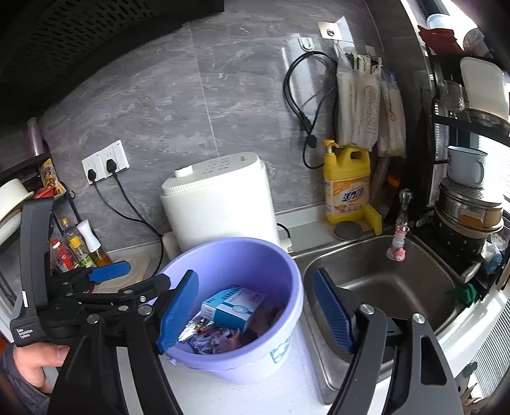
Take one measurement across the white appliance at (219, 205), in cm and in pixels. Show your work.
Real size ≈ 18.5 cm
Endpoints: (167, 216), (270, 196)
Apparent size = √((270 − 167)² + (216 − 196)²) = 105 px
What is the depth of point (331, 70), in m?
0.398
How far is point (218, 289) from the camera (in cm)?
32.4
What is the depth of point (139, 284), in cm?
13.5
